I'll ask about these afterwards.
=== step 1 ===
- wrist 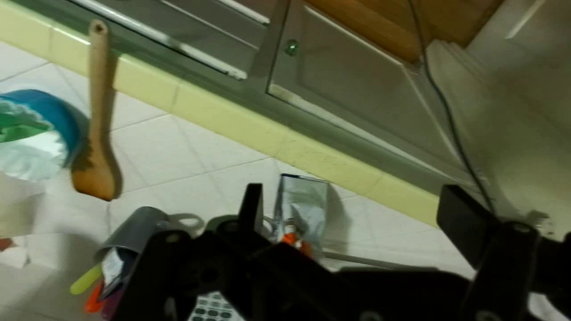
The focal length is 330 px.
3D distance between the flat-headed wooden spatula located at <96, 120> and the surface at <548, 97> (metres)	0.970
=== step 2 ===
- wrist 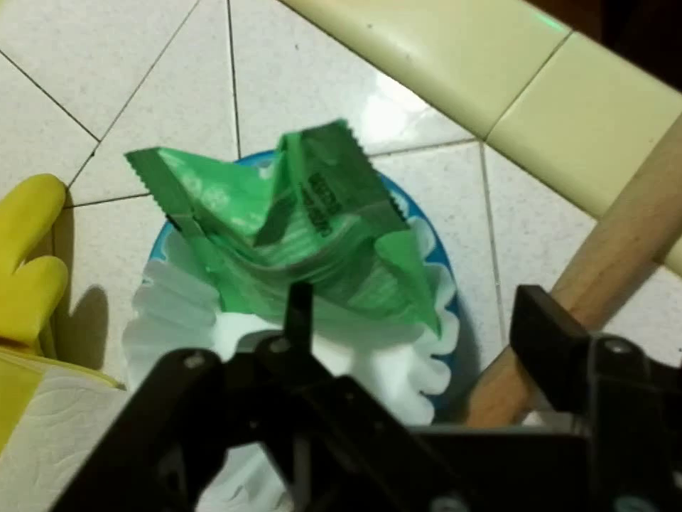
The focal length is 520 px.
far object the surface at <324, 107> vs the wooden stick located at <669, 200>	surface at <324, 107>
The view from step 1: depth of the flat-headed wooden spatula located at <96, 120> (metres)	0.445
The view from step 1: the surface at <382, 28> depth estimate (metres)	1.267
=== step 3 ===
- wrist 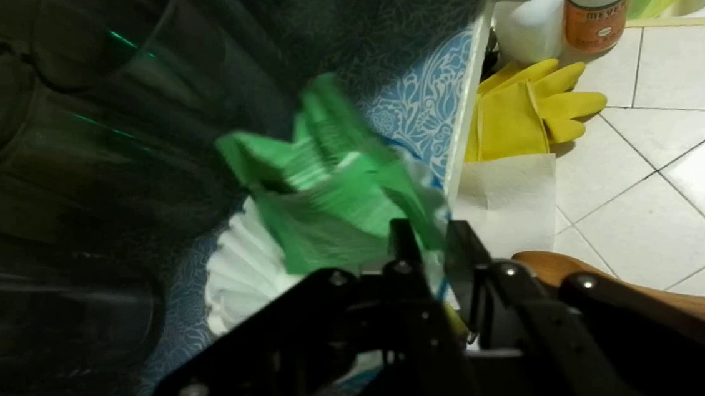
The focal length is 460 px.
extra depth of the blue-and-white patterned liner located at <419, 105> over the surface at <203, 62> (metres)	0.045
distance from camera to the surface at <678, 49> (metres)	0.551
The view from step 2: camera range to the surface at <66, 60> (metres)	0.266
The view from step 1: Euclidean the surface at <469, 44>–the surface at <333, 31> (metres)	0.588
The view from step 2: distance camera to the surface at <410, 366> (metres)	0.157
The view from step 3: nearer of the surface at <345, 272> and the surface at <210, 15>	surface at <345, 272>
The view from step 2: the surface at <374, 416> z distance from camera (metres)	0.091
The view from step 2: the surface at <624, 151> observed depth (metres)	0.197
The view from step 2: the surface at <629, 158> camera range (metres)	0.196
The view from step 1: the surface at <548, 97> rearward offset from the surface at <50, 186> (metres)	0.261
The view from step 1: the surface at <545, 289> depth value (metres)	0.114
